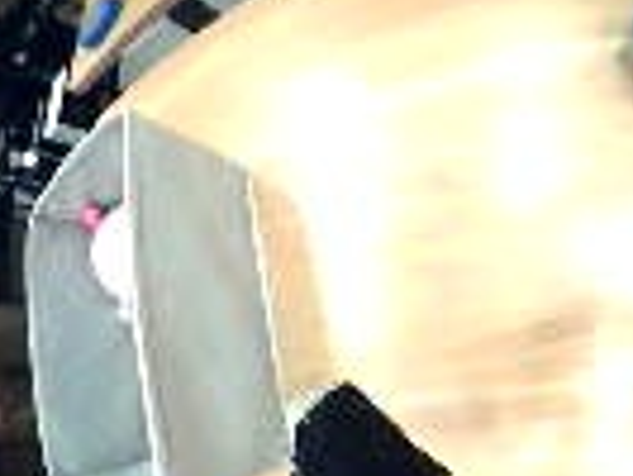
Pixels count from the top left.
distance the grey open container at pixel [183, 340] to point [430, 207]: 22.6 cm
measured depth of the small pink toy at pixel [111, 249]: 34.5 cm
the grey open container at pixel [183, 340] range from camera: 24.1 cm
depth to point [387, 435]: 14.0 cm
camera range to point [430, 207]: 30.4 cm
